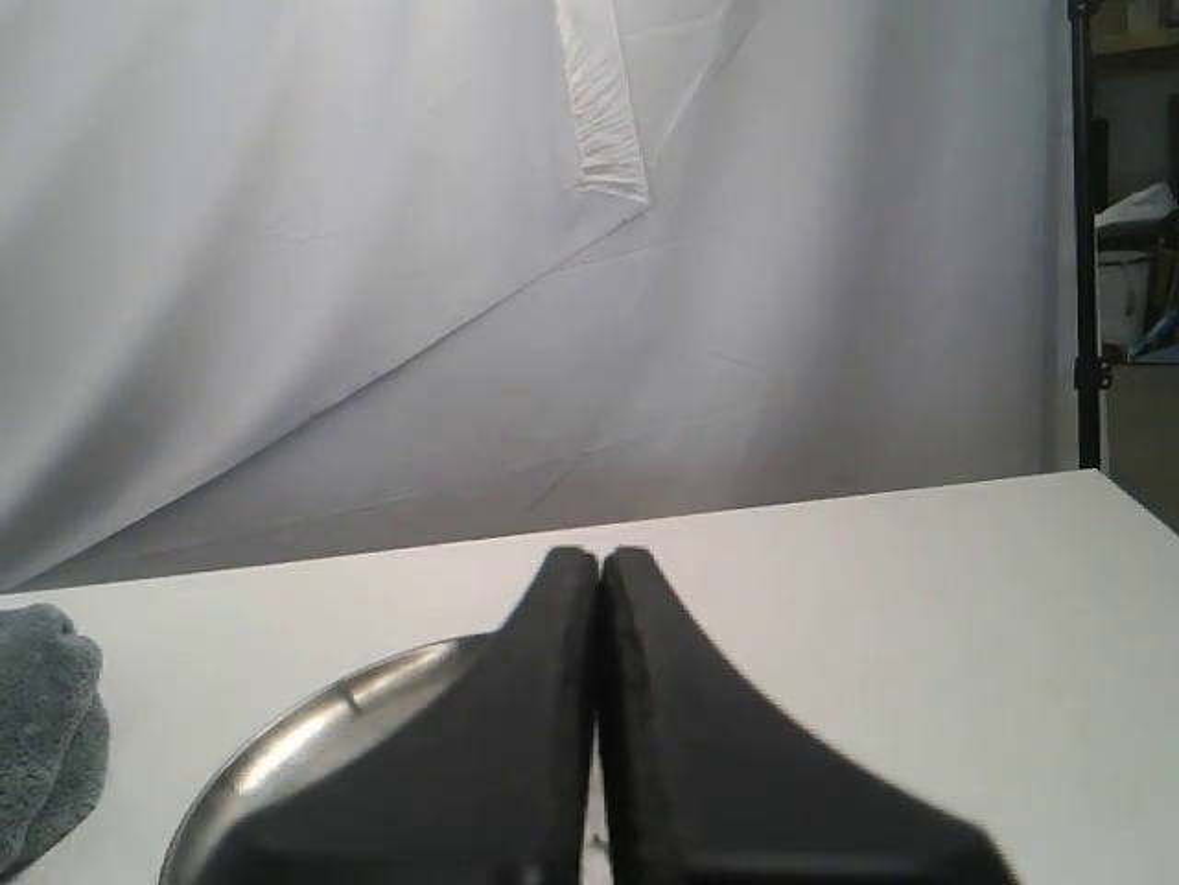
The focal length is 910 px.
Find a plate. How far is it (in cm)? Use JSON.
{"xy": [312, 736], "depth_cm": 49.7}
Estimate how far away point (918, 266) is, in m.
1.123
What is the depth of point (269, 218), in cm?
110.5
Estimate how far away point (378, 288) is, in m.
1.136
